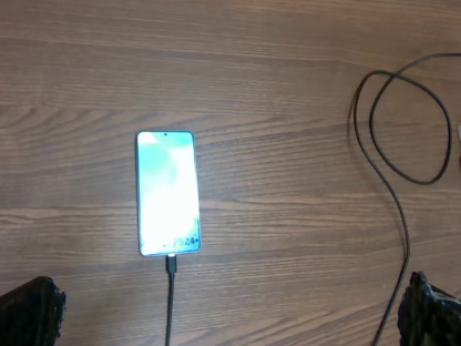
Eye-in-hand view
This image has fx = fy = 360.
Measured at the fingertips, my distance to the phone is 37.9 cm.
